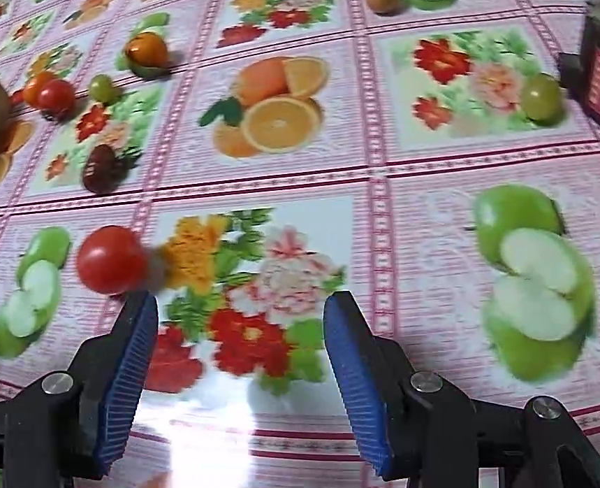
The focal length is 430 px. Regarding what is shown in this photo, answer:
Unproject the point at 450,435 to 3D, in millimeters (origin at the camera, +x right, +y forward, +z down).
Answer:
(28, 70, 35)

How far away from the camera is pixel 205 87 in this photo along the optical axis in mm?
267

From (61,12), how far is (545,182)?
1.857 ft

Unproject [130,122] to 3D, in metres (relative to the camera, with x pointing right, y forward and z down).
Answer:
(-0.114, 0.268, -0.081)

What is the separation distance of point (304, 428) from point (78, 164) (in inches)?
8.78

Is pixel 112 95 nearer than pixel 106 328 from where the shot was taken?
No

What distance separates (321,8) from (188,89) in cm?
11.9

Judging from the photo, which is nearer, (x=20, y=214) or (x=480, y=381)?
(x=480, y=381)

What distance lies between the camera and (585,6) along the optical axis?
0.222 metres

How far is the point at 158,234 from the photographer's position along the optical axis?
20.9 centimetres

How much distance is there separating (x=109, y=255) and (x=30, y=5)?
55.5 centimetres

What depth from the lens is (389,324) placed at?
6.16 inches

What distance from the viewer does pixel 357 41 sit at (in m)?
0.255

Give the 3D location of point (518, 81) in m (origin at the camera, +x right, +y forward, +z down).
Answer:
(0.126, 0.206, -0.085)

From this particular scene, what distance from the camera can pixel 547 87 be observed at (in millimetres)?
178

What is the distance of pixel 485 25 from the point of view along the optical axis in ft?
0.773

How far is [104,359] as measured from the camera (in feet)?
0.278

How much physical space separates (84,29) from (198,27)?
0.568 feet

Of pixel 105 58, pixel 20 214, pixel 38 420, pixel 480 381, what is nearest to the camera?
pixel 38 420

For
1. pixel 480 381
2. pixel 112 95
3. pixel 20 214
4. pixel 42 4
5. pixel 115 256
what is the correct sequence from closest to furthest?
pixel 480 381 < pixel 115 256 < pixel 20 214 < pixel 112 95 < pixel 42 4

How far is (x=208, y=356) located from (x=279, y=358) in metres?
0.029

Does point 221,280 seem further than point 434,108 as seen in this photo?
No

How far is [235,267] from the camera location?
0.187 metres
